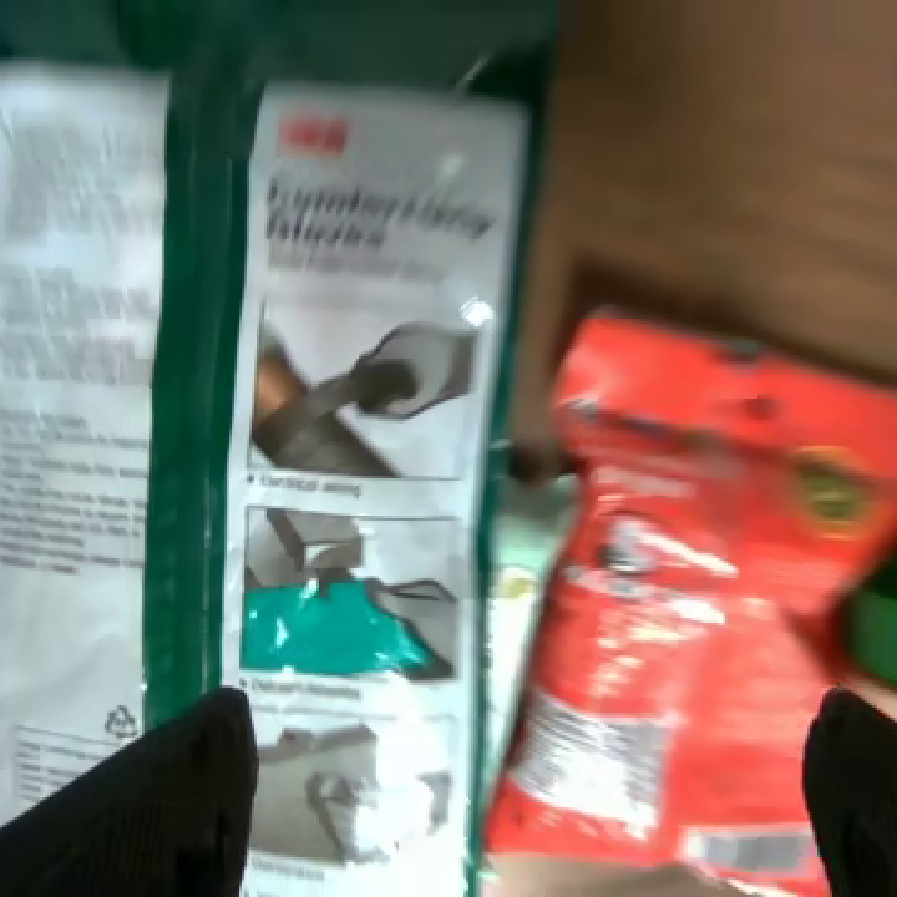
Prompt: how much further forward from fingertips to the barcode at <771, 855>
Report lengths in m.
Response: 0.088 m more.

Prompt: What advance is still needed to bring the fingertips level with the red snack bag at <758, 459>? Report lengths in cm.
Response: The red snack bag at <758, 459>: 12.5 cm.

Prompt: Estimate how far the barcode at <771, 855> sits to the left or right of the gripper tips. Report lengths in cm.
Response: Probably 7.2 cm to the right.

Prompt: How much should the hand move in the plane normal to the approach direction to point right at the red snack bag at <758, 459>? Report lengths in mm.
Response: The gripper should go 64 mm to the right and 26 mm down.

